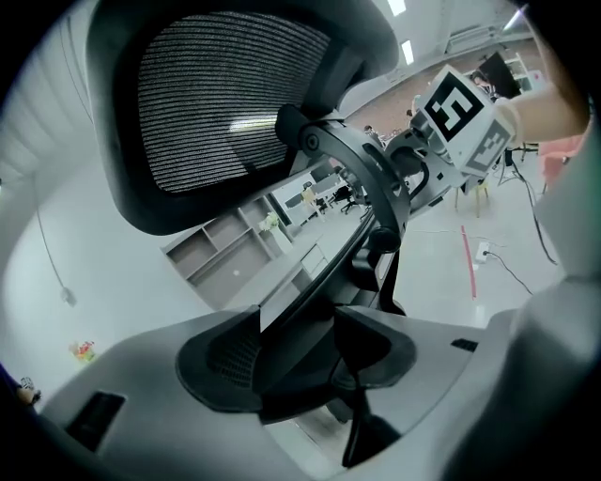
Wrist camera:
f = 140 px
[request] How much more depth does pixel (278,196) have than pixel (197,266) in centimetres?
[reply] 345.1 cm.
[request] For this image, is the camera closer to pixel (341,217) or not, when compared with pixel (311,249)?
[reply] No.
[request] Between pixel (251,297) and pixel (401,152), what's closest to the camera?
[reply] Pixel (401,152).
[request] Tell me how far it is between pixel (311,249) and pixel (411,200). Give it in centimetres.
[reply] 87.9 cm.
